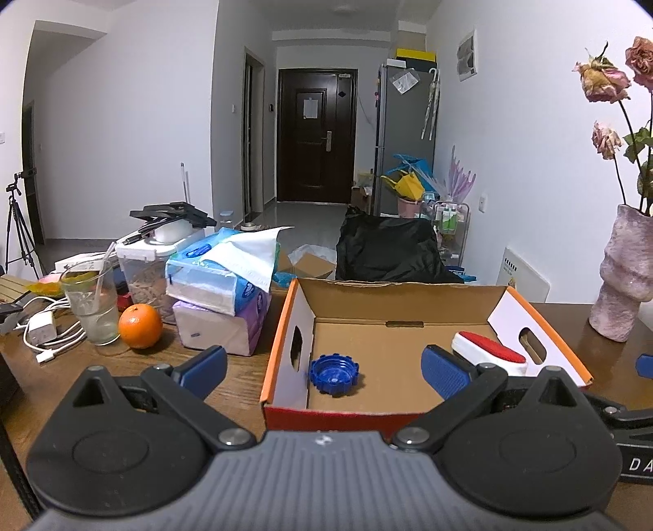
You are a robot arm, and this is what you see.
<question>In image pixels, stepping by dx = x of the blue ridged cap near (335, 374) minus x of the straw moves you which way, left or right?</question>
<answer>Right</answer>
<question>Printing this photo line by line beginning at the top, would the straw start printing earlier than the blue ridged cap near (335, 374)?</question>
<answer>Yes</answer>
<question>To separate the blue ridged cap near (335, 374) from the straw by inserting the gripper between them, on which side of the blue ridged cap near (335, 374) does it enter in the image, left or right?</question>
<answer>Left</answer>
